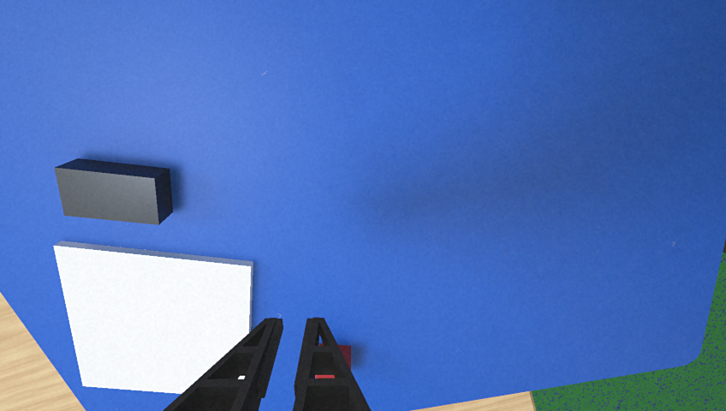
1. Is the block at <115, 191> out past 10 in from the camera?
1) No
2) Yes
1
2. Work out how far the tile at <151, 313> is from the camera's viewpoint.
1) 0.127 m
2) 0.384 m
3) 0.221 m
3
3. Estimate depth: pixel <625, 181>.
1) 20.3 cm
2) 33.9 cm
1
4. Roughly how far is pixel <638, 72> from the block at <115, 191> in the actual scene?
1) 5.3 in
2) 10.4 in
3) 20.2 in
2
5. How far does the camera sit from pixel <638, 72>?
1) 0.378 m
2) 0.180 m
2
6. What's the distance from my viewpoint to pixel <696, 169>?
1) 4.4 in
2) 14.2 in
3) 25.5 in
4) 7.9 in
4
